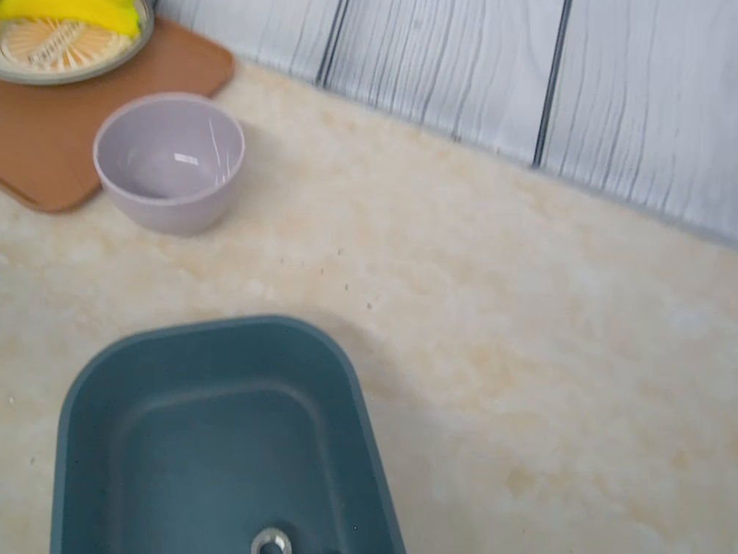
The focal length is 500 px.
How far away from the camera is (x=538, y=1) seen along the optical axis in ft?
1.47

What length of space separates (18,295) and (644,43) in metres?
0.52

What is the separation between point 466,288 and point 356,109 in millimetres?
215

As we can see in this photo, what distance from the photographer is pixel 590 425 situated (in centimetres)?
36.9

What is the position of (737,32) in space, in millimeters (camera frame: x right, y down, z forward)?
(260, -165, 429)

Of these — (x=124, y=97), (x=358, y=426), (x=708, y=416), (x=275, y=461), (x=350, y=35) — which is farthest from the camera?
(x=350, y=35)

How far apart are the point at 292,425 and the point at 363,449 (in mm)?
68

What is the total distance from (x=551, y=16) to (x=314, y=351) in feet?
1.10

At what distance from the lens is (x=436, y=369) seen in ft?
1.21

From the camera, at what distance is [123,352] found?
0.27 m

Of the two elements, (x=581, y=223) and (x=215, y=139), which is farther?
(x=581, y=223)

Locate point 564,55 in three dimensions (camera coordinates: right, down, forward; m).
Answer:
(0.158, -0.174, 0.467)

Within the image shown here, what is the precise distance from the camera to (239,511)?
285 mm

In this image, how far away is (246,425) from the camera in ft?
1.03

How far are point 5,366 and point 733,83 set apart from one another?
574 millimetres

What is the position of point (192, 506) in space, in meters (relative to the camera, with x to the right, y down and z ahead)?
(-0.107, 0.129, 0.281)

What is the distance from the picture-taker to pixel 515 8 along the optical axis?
1.497ft

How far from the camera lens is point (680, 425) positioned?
38.4cm

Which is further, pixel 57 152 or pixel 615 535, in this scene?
pixel 57 152

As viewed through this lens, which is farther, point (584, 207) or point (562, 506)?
point (584, 207)

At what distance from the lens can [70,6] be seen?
0.47 metres

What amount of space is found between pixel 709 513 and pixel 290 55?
493 mm

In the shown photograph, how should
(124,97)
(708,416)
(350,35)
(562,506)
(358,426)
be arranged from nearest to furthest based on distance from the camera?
(358,426)
(562,506)
(708,416)
(124,97)
(350,35)
